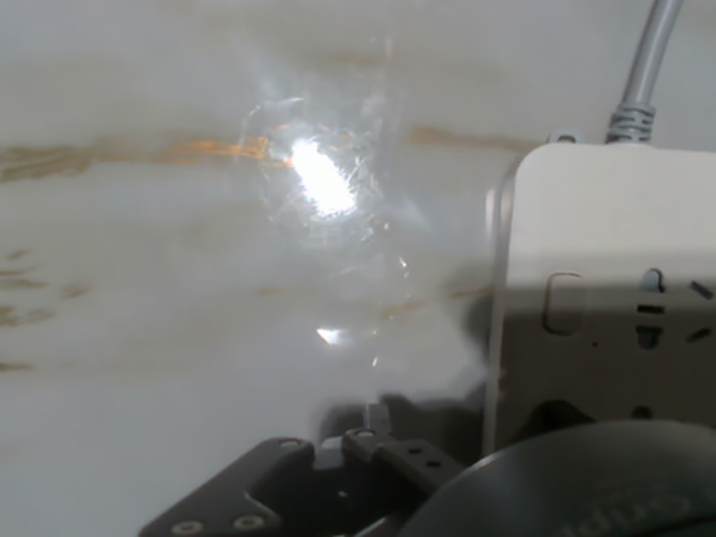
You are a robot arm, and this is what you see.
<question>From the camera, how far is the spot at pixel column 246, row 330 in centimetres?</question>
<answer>About 24.3 cm from the camera.</answer>
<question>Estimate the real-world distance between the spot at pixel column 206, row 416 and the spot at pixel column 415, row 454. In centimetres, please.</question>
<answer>Roughly 13.3 cm.</answer>
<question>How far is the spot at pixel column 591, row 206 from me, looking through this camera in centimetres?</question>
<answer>About 20.6 cm from the camera.</answer>
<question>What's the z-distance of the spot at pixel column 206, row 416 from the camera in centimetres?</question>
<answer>It's 24.4 cm away.</answer>
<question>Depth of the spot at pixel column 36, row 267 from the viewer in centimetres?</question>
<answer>Its depth is about 24.5 cm.</answer>
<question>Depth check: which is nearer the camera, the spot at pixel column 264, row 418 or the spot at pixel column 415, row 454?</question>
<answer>The spot at pixel column 415, row 454, it seems.</answer>
